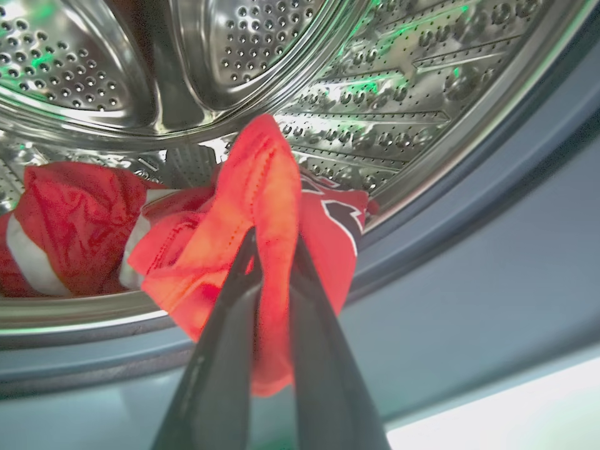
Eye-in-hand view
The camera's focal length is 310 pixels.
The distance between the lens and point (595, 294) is 4.2 inches.
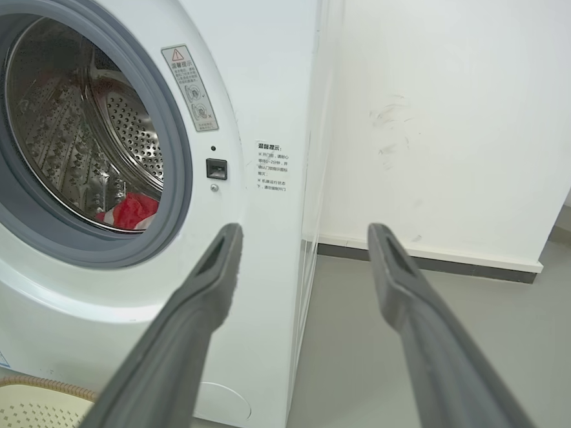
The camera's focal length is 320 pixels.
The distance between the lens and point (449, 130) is 32.0 inches.
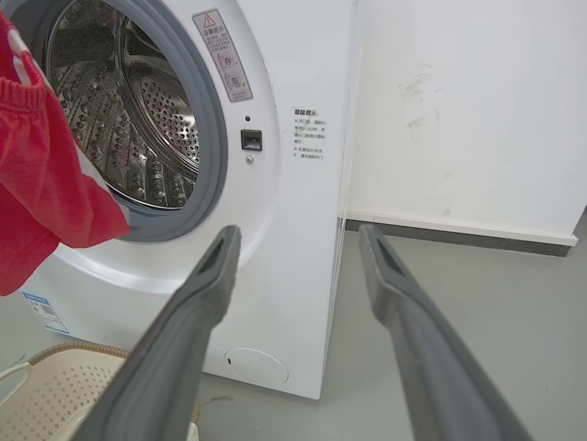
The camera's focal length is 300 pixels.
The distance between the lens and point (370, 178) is 36.5 inches.
